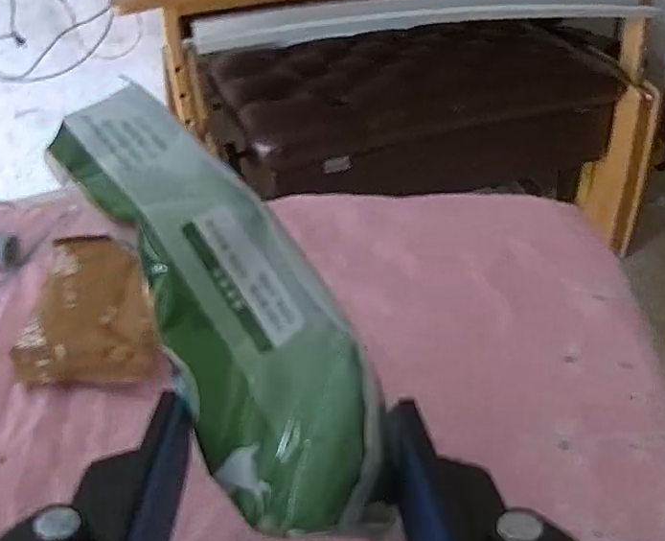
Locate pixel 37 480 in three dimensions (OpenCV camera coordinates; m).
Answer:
(-0.105, 0.076, 0.184)

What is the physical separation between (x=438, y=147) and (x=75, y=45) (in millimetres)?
954

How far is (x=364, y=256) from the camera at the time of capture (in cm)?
26.8

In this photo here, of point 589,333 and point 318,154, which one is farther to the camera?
point 318,154

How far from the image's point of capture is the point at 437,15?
2.972 feet

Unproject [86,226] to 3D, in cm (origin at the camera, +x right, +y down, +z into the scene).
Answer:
(-13.2, -2.4, 29.8)

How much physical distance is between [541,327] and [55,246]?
0.740 feet

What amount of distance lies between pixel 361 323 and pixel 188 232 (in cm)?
12.7

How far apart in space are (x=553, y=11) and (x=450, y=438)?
984mm

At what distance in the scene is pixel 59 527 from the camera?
0.233 ft

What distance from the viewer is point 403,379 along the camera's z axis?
216 mm

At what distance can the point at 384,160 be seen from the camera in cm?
104.5

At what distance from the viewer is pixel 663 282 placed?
52.20 inches

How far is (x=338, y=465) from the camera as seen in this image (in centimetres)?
9.7

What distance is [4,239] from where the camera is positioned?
27.1cm

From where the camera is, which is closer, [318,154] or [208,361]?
[208,361]

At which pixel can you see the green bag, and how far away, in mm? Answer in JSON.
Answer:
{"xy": [239, 323], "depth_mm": 112}

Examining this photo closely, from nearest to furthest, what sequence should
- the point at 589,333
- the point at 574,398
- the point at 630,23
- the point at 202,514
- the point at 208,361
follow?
the point at 208,361 → the point at 202,514 → the point at 574,398 → the point at 589,333 → the point at 630,23
